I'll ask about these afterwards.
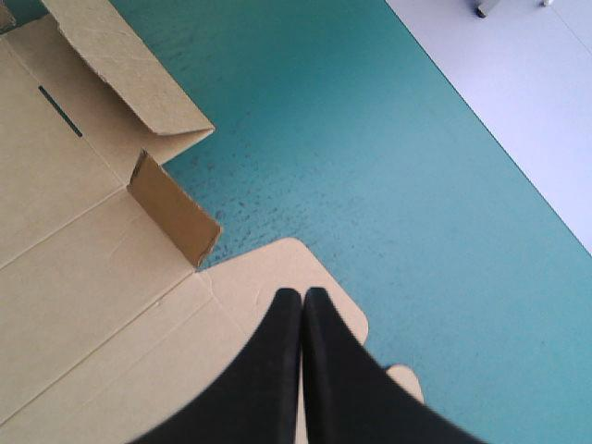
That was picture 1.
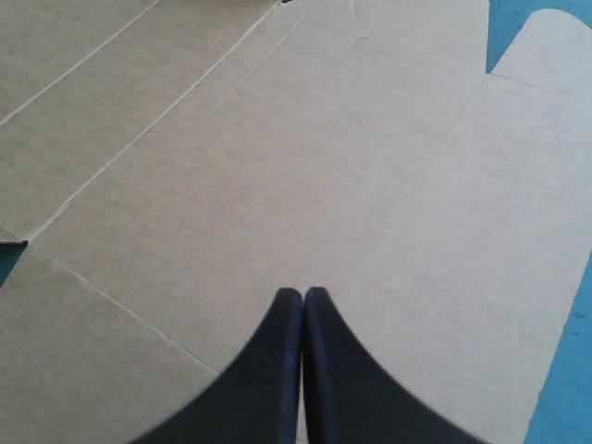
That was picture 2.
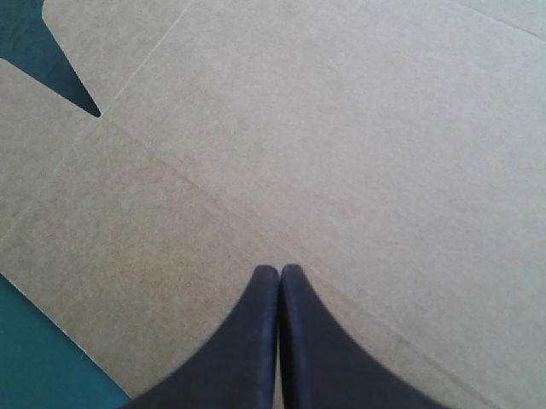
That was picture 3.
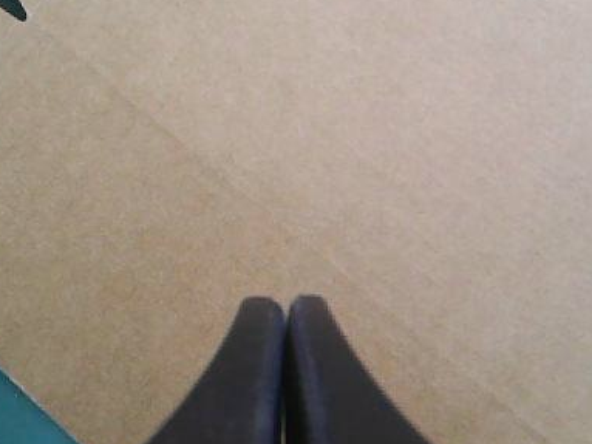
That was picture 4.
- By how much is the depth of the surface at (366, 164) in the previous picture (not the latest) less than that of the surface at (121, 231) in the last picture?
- 47 mm.
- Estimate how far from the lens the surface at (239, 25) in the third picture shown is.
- 261 mm.
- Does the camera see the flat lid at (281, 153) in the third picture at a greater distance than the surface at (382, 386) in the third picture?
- Yes.
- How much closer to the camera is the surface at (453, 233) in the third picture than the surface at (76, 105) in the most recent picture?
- 65 mm.
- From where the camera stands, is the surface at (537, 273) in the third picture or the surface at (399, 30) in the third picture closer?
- The surface at (537, 273) in the third picture.
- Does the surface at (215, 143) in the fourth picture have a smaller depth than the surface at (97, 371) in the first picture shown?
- Yes.
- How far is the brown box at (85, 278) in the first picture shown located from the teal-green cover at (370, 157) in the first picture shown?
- 305 mm.
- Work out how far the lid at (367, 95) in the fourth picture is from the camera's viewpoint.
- 248 mm.
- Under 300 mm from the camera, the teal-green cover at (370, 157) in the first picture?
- No.
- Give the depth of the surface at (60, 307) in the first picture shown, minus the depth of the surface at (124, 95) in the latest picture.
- 102 mm.
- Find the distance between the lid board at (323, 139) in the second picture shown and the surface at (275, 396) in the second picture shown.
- 252 mm.
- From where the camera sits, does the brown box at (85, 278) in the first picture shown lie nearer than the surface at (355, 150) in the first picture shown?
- Yes.
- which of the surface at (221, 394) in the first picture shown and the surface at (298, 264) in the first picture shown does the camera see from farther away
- The surface at (298, 264) in the first picture shown.
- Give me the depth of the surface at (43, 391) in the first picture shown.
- 349 mm.
